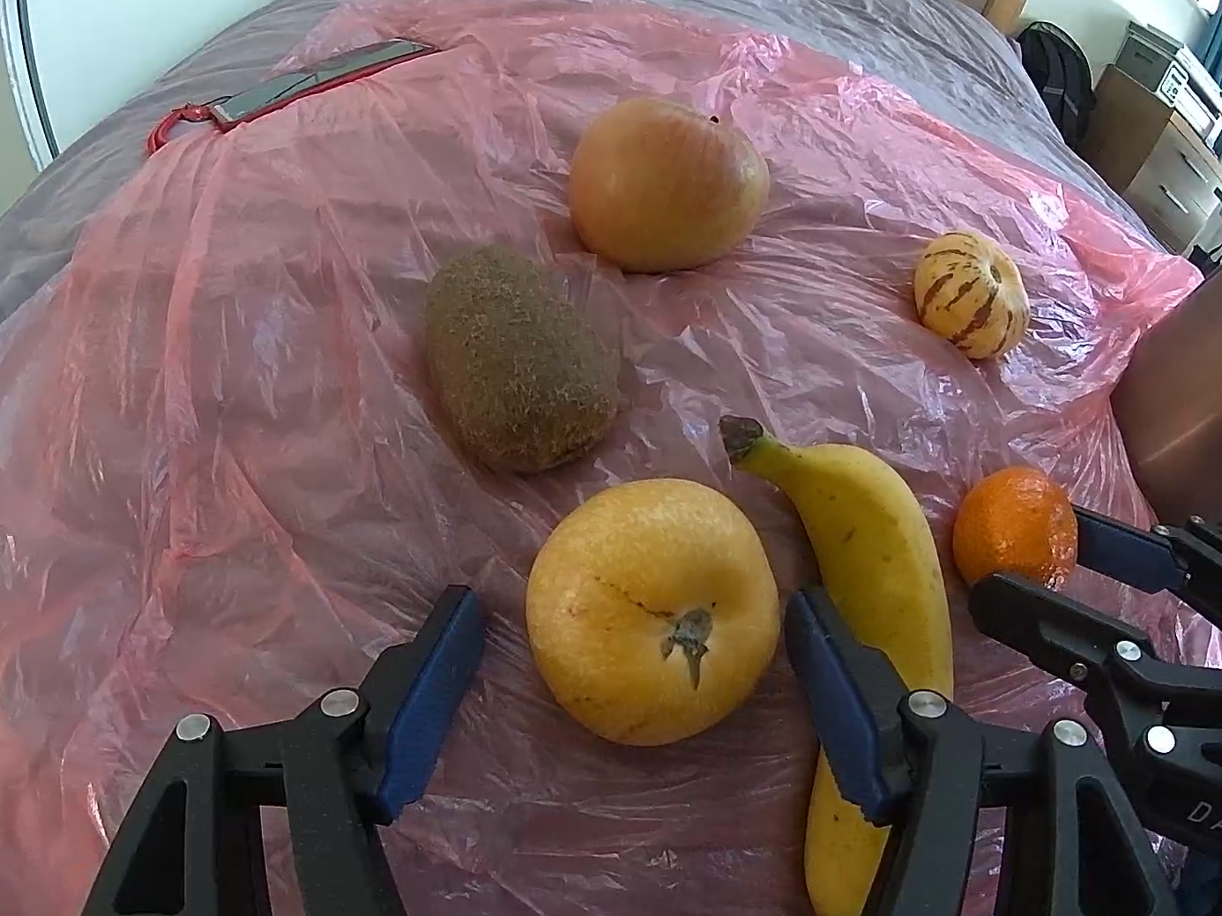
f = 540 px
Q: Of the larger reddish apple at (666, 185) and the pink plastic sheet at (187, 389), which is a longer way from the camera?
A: the larger reddish apple
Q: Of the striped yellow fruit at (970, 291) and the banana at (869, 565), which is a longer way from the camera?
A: the striped yellow fruit
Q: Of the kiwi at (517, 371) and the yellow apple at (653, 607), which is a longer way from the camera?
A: the kiwi
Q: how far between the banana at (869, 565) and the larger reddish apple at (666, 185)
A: 12.6cm
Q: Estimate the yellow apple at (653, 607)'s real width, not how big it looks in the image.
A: 4.8cm
